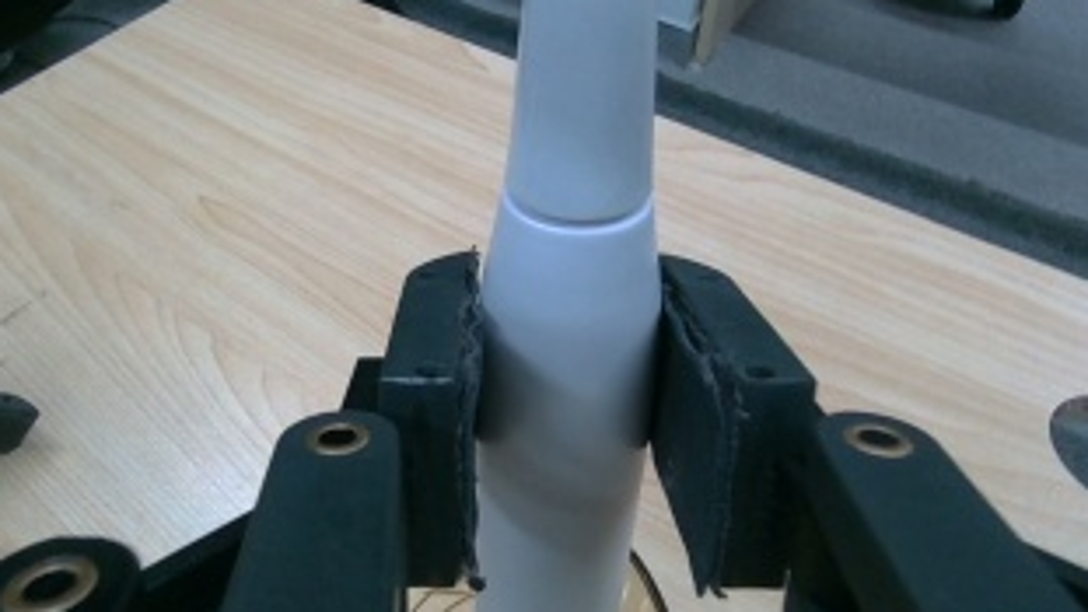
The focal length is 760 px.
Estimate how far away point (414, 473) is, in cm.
7.6
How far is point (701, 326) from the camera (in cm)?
8.5
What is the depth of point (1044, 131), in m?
1.295
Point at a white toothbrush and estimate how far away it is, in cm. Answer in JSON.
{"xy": [568, 201], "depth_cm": 8.1}
